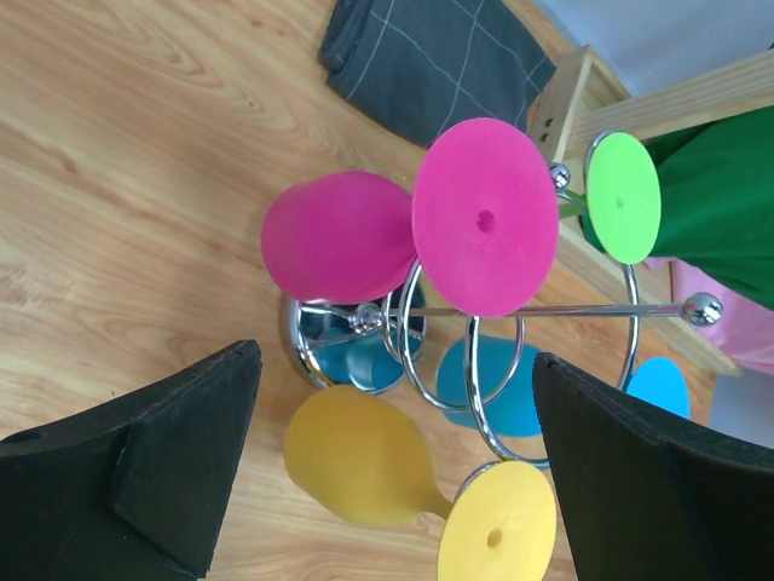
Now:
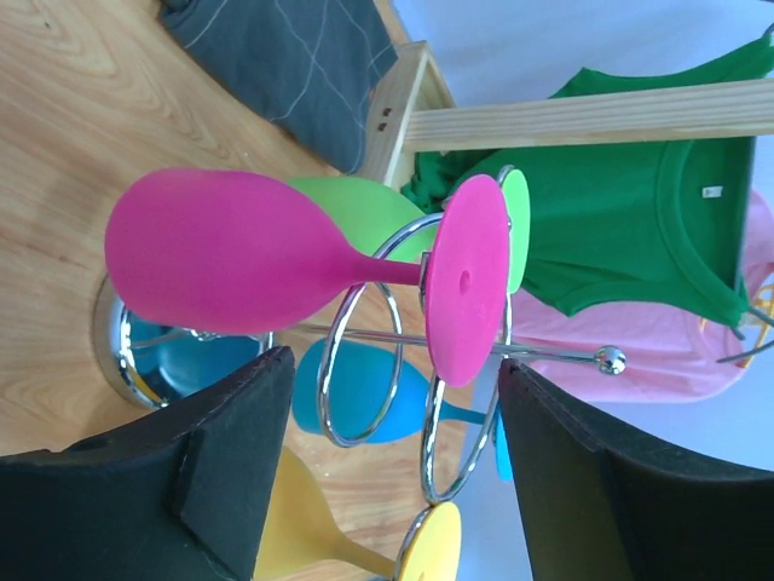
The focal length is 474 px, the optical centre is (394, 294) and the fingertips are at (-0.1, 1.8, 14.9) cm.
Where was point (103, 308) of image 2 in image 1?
[286, 304]
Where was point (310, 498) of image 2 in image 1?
[413, 457]
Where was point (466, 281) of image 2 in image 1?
[490, 221]
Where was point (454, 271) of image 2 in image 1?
[464, 209]
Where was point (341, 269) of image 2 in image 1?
[404, 233]
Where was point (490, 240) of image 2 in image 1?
[521, 184]
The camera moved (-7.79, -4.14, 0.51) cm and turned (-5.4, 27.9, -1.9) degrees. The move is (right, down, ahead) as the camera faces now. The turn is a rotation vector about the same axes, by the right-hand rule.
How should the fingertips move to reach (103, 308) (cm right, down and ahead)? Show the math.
In image 1: (286, 304)
Lens distortion: small
With the camera's turn undone = (286, 304) rotated by (5.4, -27.9, 1.9) degrees = (-15, 245)
Shift in x = -15 - 103 = -118 px
Pixels from centre = -15 - 394 = -409 px
Depth = (focal length · move right - pixels from centre · move ahead) / shift = (474 · (-7.79) - (-409) · 0.51) / (-118) = (-3692.46 - (-208.59)) / (-118) = -3483.87 / (-118) = 29.5 cm
Right of the camera ≈ -18.4 cm
Down from the camera ≈ 0.8 cm
Offset = (right, down, depth) - fingertips = (-18.4, 0.8, 29.5) - (-0.1, 1.8, 14.9) = (-18.3, -1.0, 14.6) cm
Between the fingers? no
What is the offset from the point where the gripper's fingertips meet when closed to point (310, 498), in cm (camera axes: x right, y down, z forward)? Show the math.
In image 1: (413, 457)
Lens distortion: small
With the camera's turn undone = (413, 457) rotated by (5.4, -27.9, 1.9) degrees = (164, 419)
Shift in x = 164 - 310 = -146 px
Pixels from centre = 164 - 394 = -230 px
Depth = (focal length · move right - pixels from centre · move ahead) / shift = (474 · (-7.79) - (-230) · 0.51) / (-146) = (-3692.46 - (-117.3)) / (-146) = -3575.16 / (-146) = 24.5 cm
Right of the camera = (x - centre x) · depth / focal length = (310 - 394) · 24.5 / 474 = -4.3 cm
Down from the camera = (y - centre y) · depth / focal length = (498 - 294) · 24.5 / 474 = 10.5 cm
Offset = (right, down, depth) - fingertips = (-4.3, 10.5, 24.5) - (-0.1, 1.8, 14.9) = (-4.2, 8.7, 9.6) cm
Between the fingers? no
